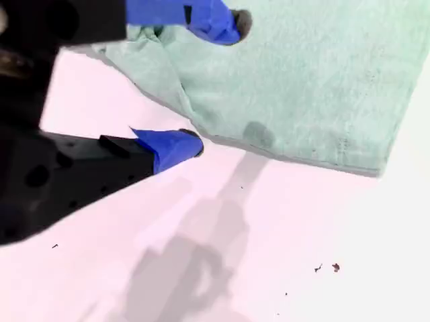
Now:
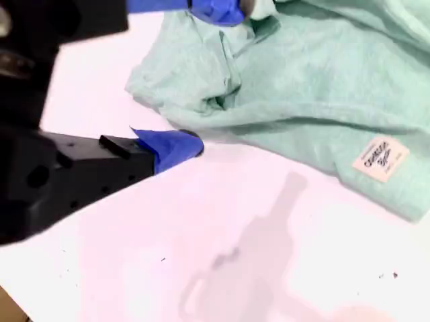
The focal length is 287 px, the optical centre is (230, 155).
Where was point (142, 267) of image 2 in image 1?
[6, 291]
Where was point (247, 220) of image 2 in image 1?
[156, 239]
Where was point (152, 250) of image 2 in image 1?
[27, 269]
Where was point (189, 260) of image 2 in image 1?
[65, 289]
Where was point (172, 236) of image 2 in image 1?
[59, 252]
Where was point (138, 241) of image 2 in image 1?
[17, 255]
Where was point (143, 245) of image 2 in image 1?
[20, 261]
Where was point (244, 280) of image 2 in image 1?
out of view
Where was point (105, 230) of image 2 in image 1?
out of view
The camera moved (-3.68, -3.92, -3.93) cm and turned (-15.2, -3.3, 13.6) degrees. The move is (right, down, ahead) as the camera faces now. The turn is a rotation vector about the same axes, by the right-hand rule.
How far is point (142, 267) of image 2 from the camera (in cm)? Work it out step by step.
In image 1: (6, 291)
Lens distortion: too large to triangulate
Depth by eye ≈ 27.5 cm
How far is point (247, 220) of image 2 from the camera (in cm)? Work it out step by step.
In image 1: (156, 239)
Lens distortion: too large to triangulate
Depth by eye ≈ 21.5 cm
